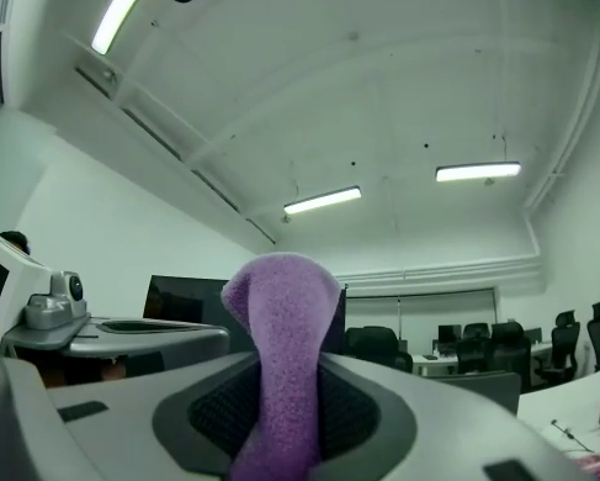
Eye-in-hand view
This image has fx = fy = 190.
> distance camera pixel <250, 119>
Approx. 2.1 m.
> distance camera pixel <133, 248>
Approx. 1.8 m.
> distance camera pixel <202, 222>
Approx. 2.9 m.
